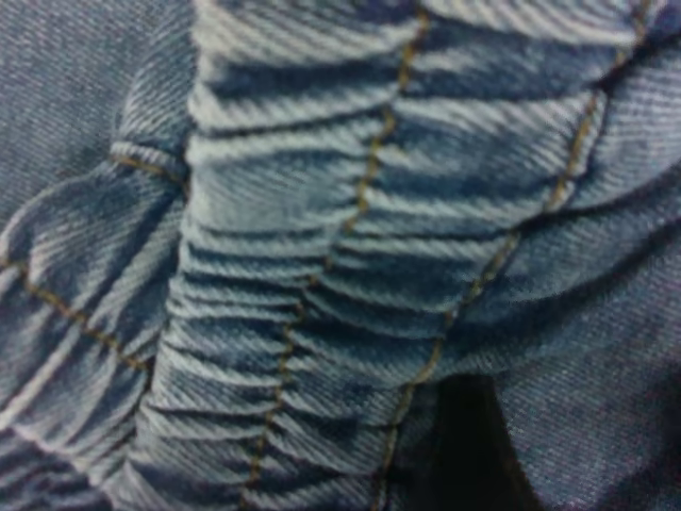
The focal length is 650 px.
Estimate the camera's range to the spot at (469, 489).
It's 3.3 inches away.
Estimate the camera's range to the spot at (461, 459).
It's 3.6 inches away.
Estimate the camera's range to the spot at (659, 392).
It's 4.6 inches away.
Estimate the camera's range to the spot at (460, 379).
It's 4.4 inches away.
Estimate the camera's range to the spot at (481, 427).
It's 3.9 inches away.
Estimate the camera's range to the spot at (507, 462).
It's 3.5 inches away.
